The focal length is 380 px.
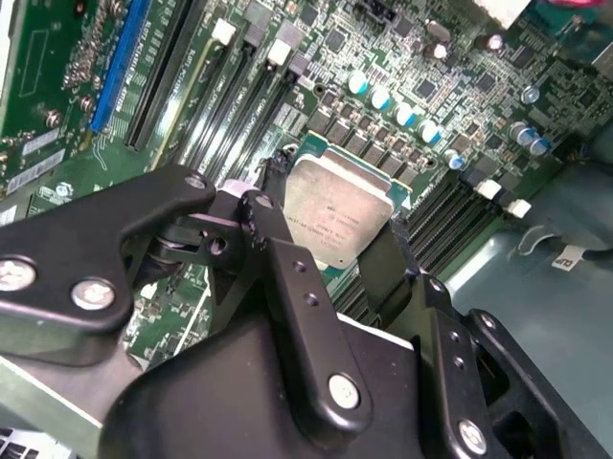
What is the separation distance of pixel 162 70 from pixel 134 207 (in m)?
0.102

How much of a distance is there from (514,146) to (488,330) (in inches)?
4.37

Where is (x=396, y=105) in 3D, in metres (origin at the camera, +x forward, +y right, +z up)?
(0.172, 0.041, 0.056)

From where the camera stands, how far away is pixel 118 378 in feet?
0.198

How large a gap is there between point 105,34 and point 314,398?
148 millimetres

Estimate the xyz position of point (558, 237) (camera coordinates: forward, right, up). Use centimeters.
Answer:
(17.5, 11.8, -0.5)

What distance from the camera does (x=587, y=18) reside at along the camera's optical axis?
14.4 cm

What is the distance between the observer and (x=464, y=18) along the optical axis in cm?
15.4

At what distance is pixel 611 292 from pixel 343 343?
13.3 cm

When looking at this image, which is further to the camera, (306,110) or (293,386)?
(306,110)

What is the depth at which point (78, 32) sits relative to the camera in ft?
0.400

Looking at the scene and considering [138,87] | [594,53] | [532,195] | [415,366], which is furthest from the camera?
[532,195]

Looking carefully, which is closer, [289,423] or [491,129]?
[289,423]

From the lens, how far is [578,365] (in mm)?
143

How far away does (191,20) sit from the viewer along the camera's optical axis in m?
0.154

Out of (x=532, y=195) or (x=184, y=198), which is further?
(x=532, y=195)

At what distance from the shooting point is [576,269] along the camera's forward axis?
0.529ft

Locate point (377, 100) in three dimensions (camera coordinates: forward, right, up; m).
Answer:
(0.165, 0.032, 0.055)

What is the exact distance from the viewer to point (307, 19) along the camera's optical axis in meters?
0.156

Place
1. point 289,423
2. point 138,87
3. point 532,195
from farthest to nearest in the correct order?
point 532,195 > point 138,87 > point 289,423

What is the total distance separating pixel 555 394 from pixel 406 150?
12.0 centimetres

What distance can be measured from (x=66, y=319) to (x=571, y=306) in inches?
7.00

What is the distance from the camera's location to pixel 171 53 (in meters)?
0.159
